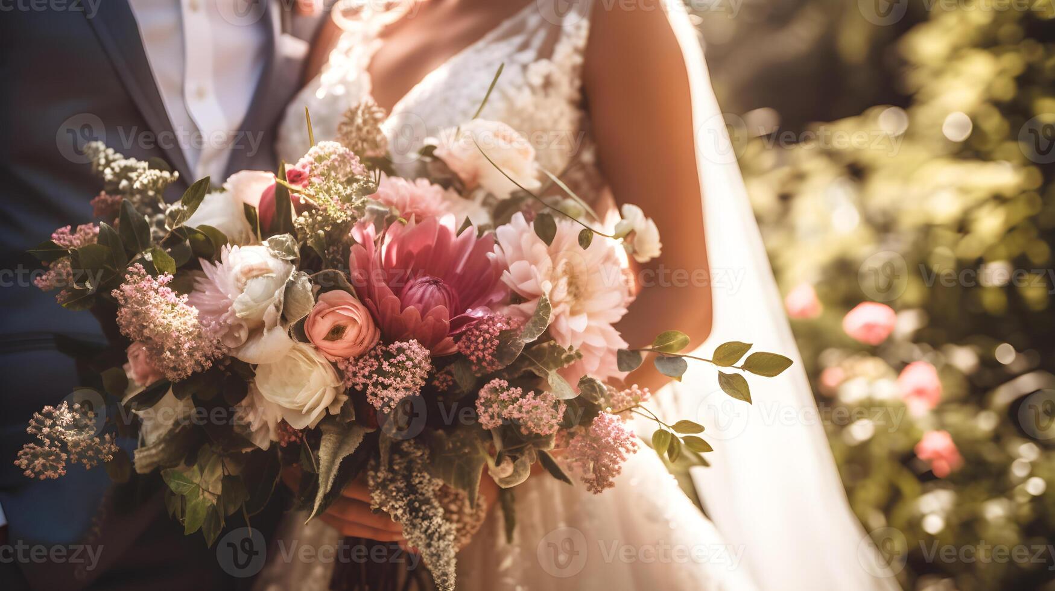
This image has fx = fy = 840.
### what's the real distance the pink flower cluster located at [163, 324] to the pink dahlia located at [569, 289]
About 250 millimetres.

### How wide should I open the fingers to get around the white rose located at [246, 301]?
73 millimetres

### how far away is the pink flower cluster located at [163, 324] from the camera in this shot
491 millimetres from the camera.

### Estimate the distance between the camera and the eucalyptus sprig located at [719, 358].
That's 554 millimetres.

